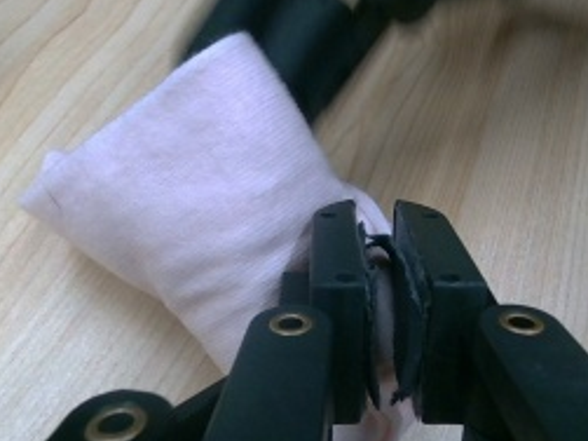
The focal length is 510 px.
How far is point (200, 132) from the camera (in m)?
0.086
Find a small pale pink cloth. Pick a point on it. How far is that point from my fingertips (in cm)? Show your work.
Where the fingertips would meet: at (383, 262), depth ≈ 11.2 cm
Small pale pink cloth: at (183, 198), depth ≈ 8.8 cm
Forward = object depth − fingertip depth = 8.8 − 11.2 = -2.4 cm
Right of the fingertips ≈ -3.6 cm
Down from the fingertips ≈ -1.2 cm
Total distance = √(forward² + right² + down²) = √((-2.4)² + (-3.6)² + (-1.2)²) = 4.5 cm
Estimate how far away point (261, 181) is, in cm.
9.0
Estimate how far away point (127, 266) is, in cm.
9.9
